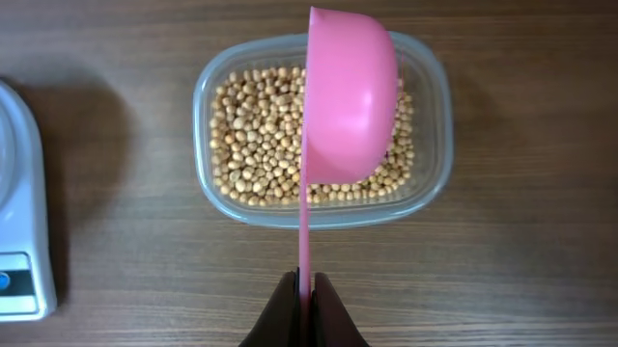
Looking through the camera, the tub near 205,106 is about 19.9 centimetres away.
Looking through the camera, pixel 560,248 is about 25.6 centimetres away.
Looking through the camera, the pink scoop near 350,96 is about 9.2 centimetres away.
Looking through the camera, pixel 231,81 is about 20.3 centimetres away.
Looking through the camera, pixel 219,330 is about 27.1 centimetres away.
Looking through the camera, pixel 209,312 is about 27.1 centimetres away.
